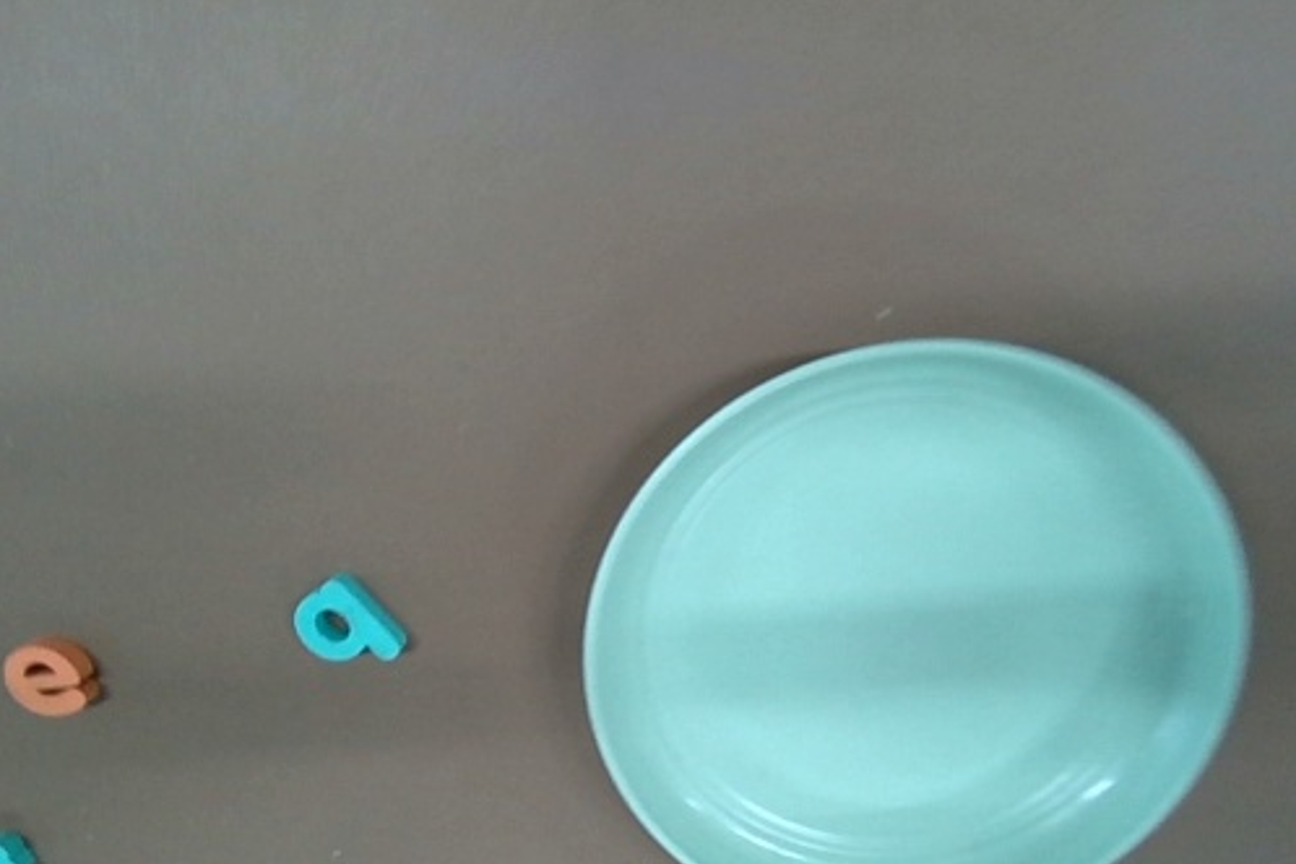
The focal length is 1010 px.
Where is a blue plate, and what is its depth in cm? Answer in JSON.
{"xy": [919, 612], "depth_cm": 32.1}
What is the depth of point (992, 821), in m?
0.346
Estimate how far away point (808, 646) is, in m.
0.326
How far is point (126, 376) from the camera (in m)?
0.298
